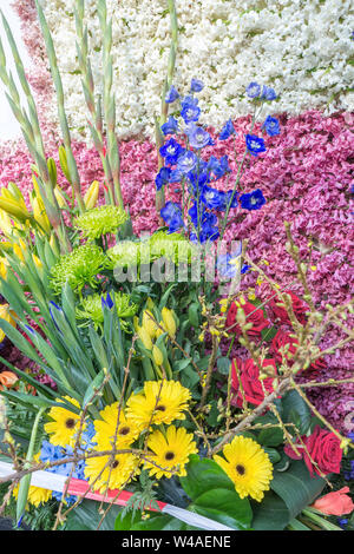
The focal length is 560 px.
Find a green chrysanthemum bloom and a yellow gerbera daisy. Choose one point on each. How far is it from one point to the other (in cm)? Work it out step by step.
Green chrysanthemum bloom: pixel (97, 310), depth ≈ 88.8 cm
Yellow gerbera daisy: pixel (247, 467), depth ≈ 87.4 cm
Difference across the image ≈ 34.2 cm
Depth difference = 88.8 − 87.4 = 1.4 cm
Distance = √(difference across the image² + depth difference²) = √(34.2² + 1.4²) = 34.2 cm
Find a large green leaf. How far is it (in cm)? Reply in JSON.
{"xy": [215, 494], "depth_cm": 84.0}
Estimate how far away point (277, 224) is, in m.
1.192
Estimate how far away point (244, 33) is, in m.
1.214
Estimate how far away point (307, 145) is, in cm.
116.1
